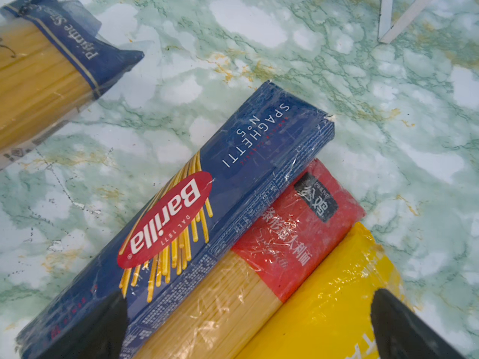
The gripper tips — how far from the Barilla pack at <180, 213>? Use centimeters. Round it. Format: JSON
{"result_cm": 10}
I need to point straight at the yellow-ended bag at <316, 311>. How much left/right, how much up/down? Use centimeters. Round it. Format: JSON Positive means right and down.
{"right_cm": 5, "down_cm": 10}
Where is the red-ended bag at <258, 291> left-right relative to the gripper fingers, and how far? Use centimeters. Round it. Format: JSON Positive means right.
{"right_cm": 1}
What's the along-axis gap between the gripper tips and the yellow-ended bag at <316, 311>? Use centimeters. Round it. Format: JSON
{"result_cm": 6}
